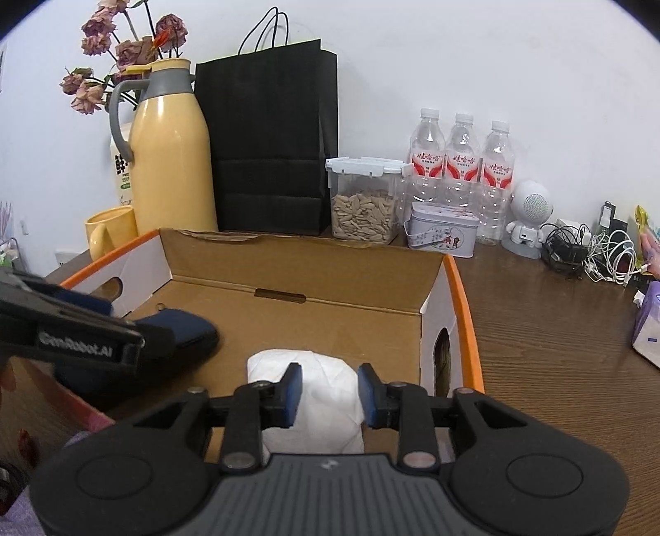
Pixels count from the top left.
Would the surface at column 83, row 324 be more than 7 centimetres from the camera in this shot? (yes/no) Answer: Yes.
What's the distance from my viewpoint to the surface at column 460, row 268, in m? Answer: 0.406 metres.
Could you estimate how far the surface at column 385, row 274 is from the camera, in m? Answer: 0.285 metres.
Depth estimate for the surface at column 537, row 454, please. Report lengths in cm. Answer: 4.9 centimetres.
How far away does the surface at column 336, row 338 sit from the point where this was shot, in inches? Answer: 10.5 inches.
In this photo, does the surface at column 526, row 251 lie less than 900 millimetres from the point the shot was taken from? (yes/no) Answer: Yes.
